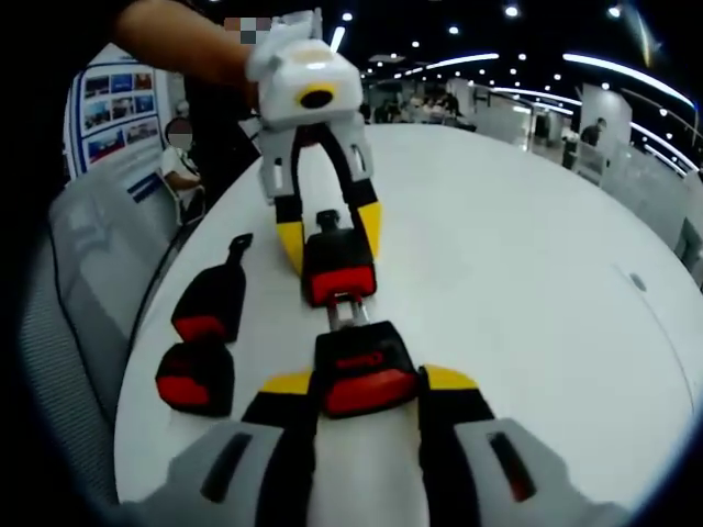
the point at <371, 98> distance from viewpoint ... 444 cm
the point at <478, 312> distance from viewpoint ... 16 cm
the point at <515, 134> distance from viewpoint ... 368 cm
the point at <437, 289> distance from viewpoint ... 18 cm
the point at <348, 302> distance from viewpoint ... 16 cm
